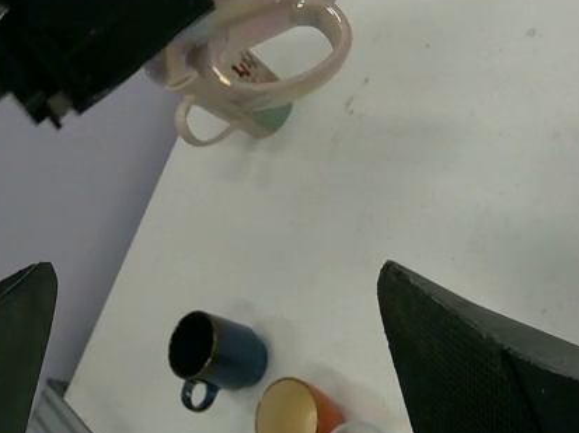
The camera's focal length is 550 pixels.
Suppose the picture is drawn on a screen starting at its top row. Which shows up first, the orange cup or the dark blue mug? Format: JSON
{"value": "the dark blue mug"}
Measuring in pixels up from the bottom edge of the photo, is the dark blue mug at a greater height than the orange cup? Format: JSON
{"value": "yes"}
